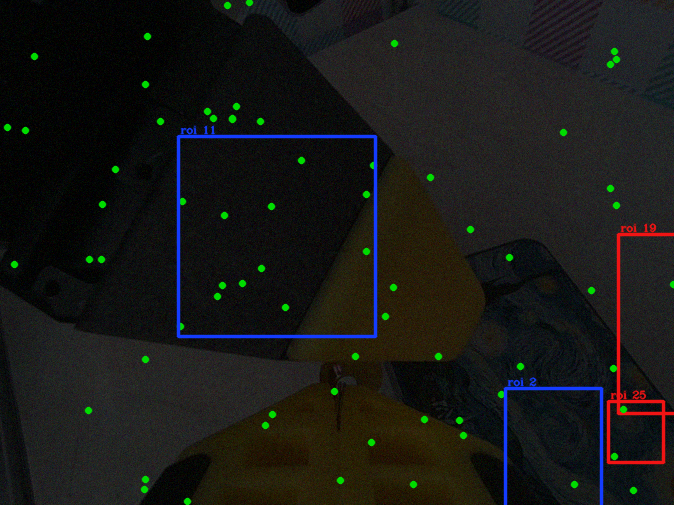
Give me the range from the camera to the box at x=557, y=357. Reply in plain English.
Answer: It's about 237 millimeters away.
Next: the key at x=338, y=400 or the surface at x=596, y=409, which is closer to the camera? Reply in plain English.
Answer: The key at x=338, y=400 is closer to the camera.
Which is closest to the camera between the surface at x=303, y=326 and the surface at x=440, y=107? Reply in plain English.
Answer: It's the surface at x=303, y=326.
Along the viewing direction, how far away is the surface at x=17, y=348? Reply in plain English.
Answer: I'd estimate 383 millimeters.
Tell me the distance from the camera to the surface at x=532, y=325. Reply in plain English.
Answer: The camera is 251 millimeters from the surface at x=532, y=325.
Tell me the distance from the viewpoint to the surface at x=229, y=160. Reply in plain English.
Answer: 62 millimeters from the camera.
